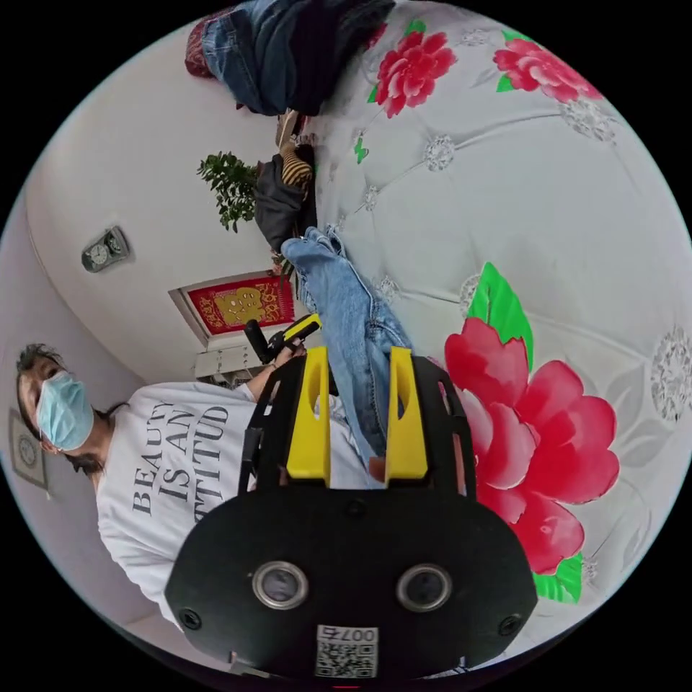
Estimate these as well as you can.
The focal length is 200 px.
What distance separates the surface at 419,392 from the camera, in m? 0.085m
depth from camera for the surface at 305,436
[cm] 7.0cm
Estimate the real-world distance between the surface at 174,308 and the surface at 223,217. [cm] 120.8cm
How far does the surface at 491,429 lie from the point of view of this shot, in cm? 10.1cm
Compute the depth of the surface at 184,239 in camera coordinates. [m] 0.933m
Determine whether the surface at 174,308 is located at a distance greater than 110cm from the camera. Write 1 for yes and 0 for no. 1
